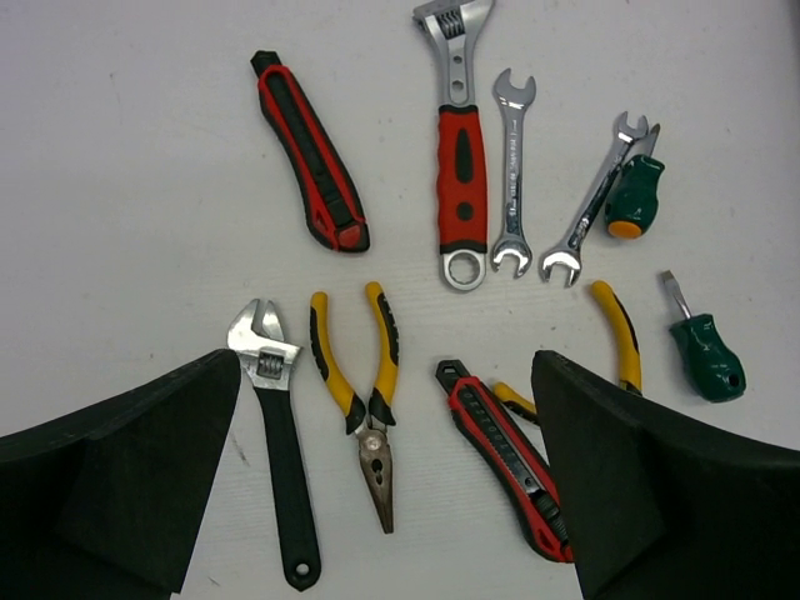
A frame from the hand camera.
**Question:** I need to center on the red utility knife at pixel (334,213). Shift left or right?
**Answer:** Left.

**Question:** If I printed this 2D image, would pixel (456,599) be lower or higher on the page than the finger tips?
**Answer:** Lower.

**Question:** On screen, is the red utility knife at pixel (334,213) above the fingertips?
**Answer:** Yes.

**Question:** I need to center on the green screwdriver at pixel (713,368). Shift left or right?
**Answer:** Right.

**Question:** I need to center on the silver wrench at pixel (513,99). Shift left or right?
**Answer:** Right.

